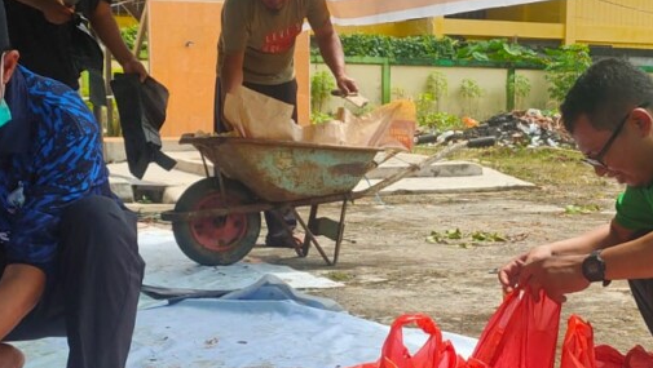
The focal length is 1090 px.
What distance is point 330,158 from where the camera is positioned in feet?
16.5

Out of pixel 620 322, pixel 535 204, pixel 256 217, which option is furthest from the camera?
pixel 535 204

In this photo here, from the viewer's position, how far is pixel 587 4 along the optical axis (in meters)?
22.9

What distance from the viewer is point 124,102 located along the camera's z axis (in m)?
4.98

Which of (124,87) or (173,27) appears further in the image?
(173,27)

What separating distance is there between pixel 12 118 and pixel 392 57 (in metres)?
15.4

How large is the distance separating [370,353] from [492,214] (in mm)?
5076

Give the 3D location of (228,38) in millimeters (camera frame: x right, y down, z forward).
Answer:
(-473, -705, 5353)

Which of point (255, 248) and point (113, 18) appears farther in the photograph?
point (255, 248)

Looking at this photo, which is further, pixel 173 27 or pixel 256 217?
pixel 173 27

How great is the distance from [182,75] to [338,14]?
515 cm

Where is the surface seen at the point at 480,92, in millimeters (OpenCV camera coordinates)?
(2477, -1468, 17488)

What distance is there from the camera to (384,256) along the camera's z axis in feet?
20.3

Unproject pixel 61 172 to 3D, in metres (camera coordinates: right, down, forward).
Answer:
(-0.57, -0.02, 2.38)

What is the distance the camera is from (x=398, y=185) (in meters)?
10.2

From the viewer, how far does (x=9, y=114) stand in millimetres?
2339

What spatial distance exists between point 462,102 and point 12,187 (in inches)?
606

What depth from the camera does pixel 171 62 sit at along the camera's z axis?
10.1m

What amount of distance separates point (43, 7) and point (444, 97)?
13205mm

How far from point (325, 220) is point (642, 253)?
10.7 ft

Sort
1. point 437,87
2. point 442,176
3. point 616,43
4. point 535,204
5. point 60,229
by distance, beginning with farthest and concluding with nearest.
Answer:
point 616,43 > point 437,87 > point 442,176 > point 535,204 > point 60,229

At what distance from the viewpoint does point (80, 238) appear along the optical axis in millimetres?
2345

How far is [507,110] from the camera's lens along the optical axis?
58.0 feet
